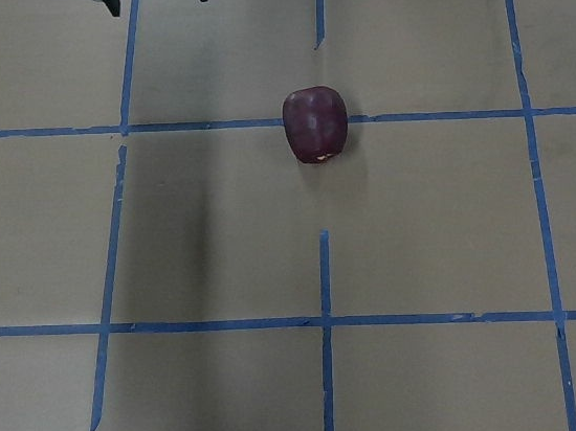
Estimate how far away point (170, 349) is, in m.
0.783
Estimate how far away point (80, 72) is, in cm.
93.7
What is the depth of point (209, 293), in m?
0.804
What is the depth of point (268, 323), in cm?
78.6
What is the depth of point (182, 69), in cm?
92.8
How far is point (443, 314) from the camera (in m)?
0.784
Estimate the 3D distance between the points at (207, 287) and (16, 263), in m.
0.223
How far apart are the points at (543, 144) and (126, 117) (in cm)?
50.3
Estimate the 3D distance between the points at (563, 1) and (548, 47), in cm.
7.6
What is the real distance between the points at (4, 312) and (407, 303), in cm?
44.2
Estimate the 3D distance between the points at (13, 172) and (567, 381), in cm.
66.4
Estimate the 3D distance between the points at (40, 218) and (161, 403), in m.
0.261
